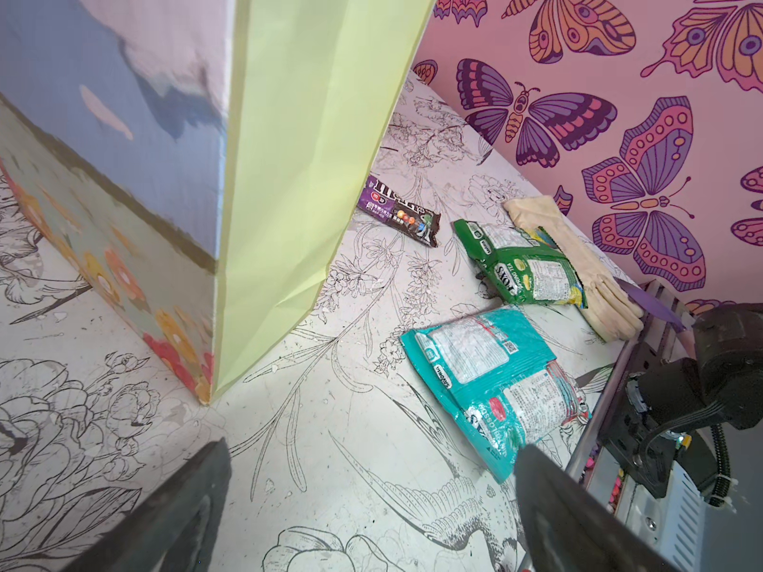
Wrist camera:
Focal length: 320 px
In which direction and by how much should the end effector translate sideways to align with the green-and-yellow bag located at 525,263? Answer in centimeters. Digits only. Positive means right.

18.6

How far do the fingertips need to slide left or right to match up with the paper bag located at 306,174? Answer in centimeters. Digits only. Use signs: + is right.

-2.7

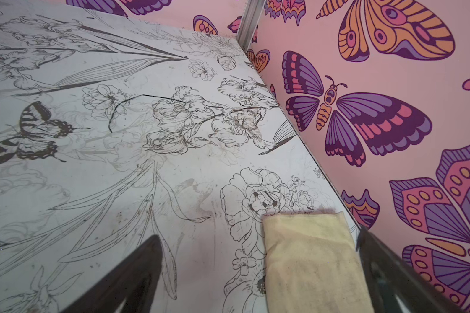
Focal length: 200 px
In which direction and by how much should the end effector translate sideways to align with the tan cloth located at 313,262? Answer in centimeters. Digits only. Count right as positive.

6.0

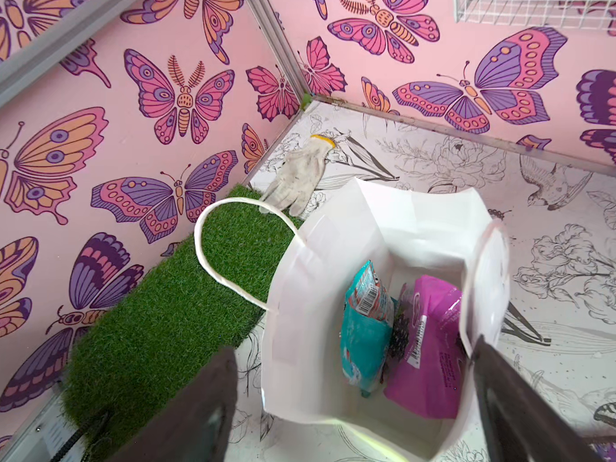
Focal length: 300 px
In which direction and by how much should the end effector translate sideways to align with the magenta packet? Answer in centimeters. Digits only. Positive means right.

7.7

